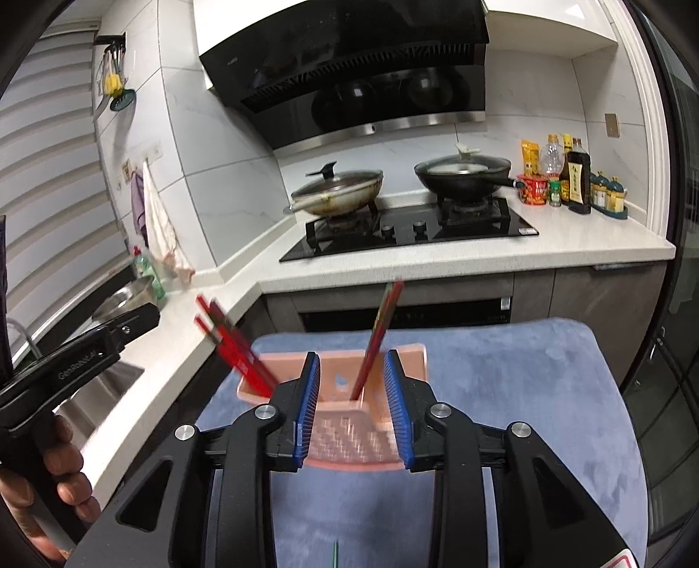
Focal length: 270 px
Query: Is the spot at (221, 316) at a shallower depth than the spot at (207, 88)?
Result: yes
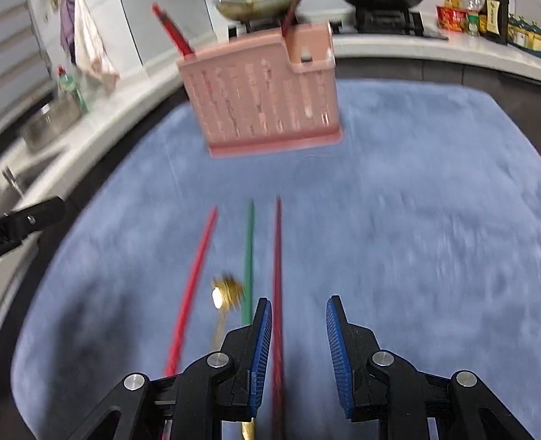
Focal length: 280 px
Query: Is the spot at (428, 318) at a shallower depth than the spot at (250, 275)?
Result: yes
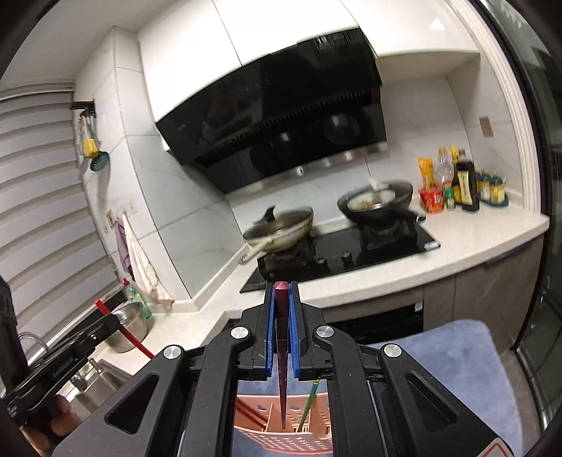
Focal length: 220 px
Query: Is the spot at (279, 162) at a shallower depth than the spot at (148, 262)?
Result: no
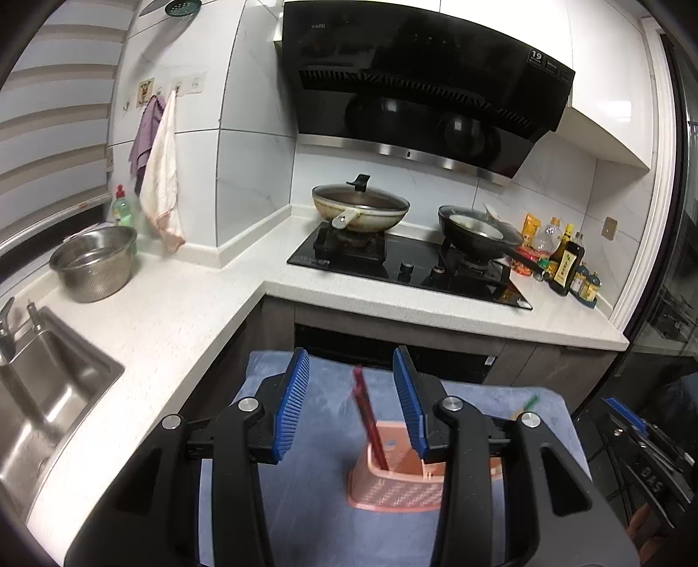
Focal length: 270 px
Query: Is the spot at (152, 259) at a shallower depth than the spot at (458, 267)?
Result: yes
